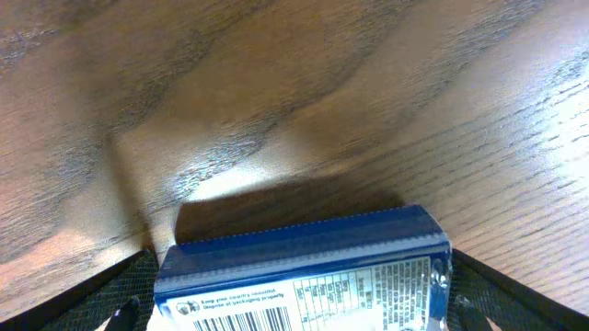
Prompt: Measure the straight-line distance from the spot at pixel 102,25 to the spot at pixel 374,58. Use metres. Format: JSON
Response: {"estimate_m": 0.063}

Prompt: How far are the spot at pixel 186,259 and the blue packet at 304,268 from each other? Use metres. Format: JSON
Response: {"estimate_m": 0.034}

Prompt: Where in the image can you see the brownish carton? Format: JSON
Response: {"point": null}

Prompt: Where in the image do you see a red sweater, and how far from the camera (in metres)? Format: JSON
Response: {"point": null, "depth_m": null}

